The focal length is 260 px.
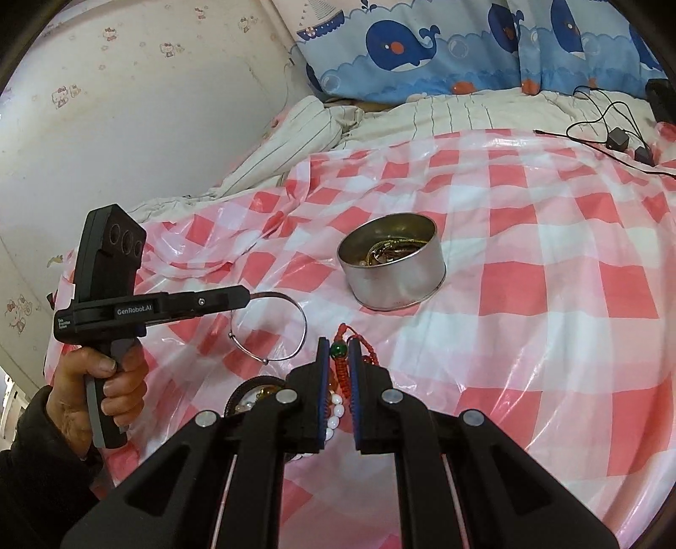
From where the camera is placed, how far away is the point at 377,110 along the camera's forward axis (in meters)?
0.83

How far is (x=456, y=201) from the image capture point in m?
0.30

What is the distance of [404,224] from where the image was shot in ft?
0.88

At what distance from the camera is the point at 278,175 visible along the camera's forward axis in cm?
69.9

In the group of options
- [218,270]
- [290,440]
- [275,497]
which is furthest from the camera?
[218,270]

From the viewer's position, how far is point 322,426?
69 mm

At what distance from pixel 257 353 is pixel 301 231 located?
0.630ft

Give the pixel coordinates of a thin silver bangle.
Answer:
[274,329]

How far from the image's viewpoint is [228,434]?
0.07 m

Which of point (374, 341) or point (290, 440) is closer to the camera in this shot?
point (290, 440)

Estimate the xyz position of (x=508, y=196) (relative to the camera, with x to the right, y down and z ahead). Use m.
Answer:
(0.213, -0.110, 0.264)

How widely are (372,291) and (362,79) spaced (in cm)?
93.8

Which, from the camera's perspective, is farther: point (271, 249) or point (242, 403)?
point (271, 249)

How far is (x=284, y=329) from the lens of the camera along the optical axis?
0.807 feet

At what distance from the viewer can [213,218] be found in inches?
19.53

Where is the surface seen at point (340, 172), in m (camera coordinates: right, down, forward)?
(0.003, -0.249, 0.545)

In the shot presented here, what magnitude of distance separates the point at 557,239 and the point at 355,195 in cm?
34.7

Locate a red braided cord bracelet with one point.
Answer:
[344, 363]

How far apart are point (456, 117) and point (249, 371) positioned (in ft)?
2.43
